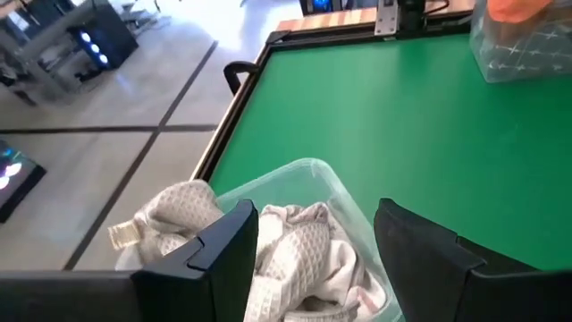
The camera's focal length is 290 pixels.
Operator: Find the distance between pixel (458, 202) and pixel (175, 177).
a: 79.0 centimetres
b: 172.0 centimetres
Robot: b
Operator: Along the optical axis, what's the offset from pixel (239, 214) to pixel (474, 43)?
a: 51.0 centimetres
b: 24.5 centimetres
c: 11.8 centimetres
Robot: a
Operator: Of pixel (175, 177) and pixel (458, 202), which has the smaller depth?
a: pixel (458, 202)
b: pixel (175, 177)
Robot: a
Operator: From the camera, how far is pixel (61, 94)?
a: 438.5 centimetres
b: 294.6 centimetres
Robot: b
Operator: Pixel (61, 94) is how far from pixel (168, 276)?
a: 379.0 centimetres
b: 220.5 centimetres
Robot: a
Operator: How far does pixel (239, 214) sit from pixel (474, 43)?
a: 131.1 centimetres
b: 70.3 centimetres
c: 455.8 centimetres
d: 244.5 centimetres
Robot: b
